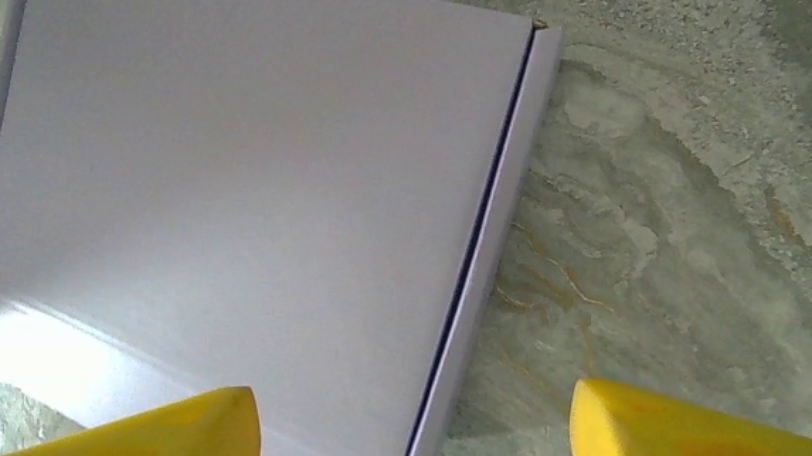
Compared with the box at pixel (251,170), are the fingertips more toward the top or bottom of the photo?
The fingertips are nearer the bottom of the photo than the box at pixel (251,170).
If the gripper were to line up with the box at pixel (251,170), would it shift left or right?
Left for the box at pixel (251,170).
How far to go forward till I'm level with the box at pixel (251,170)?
About 9.6 cm along the axis.
